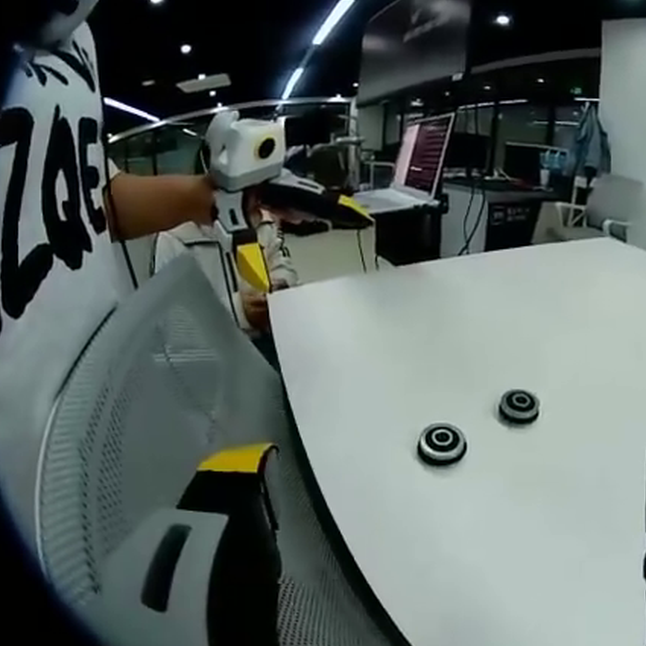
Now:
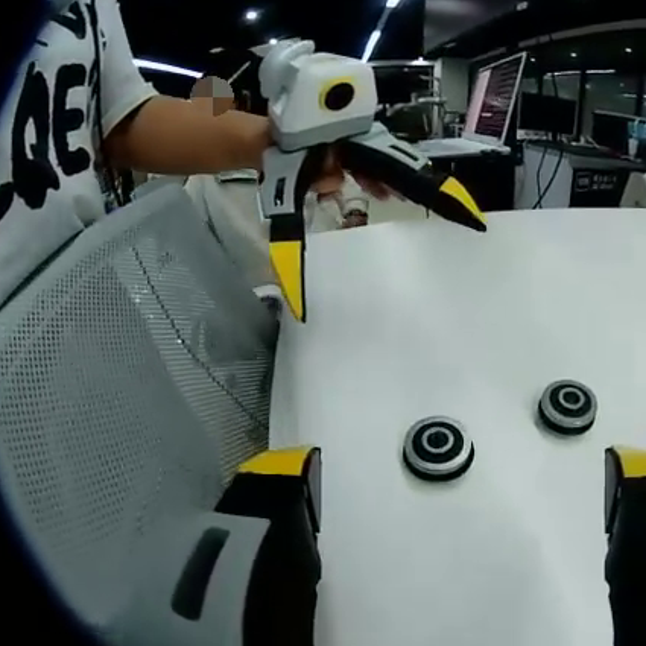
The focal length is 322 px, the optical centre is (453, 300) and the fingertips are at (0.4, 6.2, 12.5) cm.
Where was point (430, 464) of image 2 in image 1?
[439, 453]
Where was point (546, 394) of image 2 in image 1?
[503, 399]
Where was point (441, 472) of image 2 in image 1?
[446, 458]
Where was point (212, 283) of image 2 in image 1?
[226, 342]
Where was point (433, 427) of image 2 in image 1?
[438, 430]
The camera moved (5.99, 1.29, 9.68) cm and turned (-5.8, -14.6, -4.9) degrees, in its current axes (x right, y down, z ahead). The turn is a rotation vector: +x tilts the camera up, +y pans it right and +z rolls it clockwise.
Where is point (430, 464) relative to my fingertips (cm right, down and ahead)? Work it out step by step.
In image 1: (439, 453)
Lens distortion: noticeable, but triangulation still works here
Without the rotation = (439, 453) rotated by (5.8, 14.6, 4.9) degrees = (509, 419)
Parallax in x = 509 − 430 = 79 px
Pixels from centre = 509 − 453 = 56 px
Depth = (focal length × move right − pixels from centre × move ahead) / parallax = (322 × 5.99 − 56 × 9.68) / 79 = (1928.78 − 542.08) / 79 = 1386.7 / 79 = 17.6 cm
Right of the camera ≈ -1.3 cm
Down from the camera ≈ 9.9 cm
Offset = (right, down, depth) − fingertips = (-1.3, 9.9, 17.6) − (0.4, 6.2, 12.5) = (-1.7, 3.7, 5.1) cm
Between the fingers? no
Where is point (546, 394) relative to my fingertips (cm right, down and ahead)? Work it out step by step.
In image 1: (503, 399)
Lens distortion: too large to triangulate
Depth by eye ≈ 21.5 cm
Right of the camera ≈ 6.6 cm
Down from the camera ≈ 6.7 cm
Offset = (right, down, depth) − fingertips = (6.6, 6.7, 21.5) − (0.4, 6.2, 12.5) = (6.2, 0.5, 9.0) cm
Between the fingers? no
